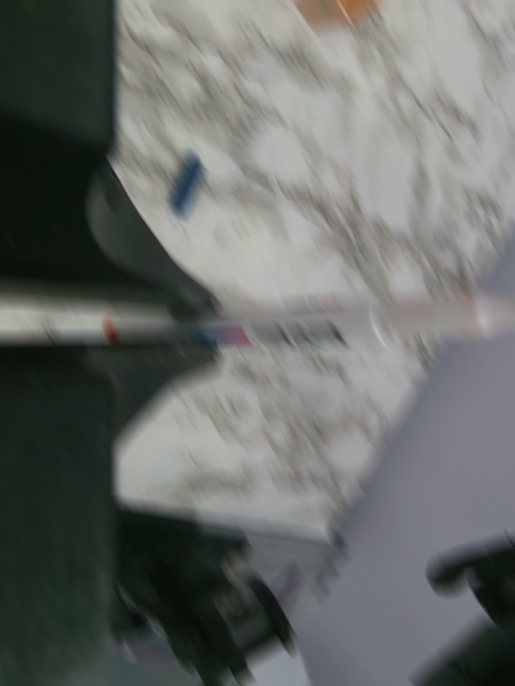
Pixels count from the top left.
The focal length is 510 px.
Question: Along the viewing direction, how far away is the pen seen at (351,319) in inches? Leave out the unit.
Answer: 4.3

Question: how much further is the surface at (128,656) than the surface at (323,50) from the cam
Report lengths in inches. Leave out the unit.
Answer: 4.8

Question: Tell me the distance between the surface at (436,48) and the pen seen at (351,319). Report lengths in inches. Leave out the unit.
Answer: 19.2

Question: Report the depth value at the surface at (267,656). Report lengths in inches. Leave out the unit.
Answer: 15.7

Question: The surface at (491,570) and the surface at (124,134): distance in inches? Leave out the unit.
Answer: 12.9

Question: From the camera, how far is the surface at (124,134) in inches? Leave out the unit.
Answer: 13.4

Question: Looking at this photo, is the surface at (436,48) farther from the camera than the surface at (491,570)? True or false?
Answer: True.

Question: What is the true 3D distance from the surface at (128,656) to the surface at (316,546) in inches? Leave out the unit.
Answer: 10.7

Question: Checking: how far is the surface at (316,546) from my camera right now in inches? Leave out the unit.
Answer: 26.8

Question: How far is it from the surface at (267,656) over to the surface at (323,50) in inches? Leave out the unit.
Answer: 19.3

